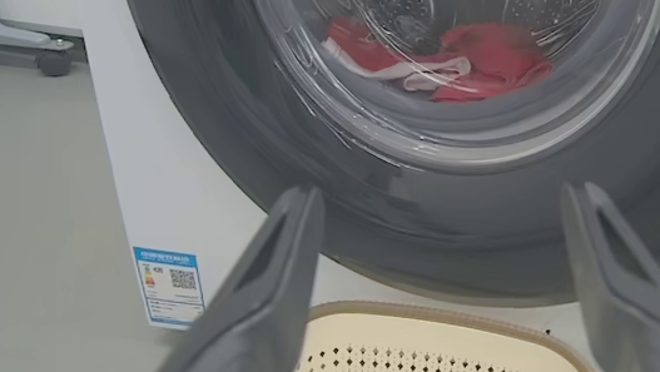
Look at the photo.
please estimate depth for the red clothes seen at (482, 56)
Answer in mm. 537 millimeters
If I'm looking through this camera, how far away is point (77, 130) (mm)? 1158 millimeters
Okay, point (5, 80) versus point (541, 24): which one's closer to the camera? point (541, 24)
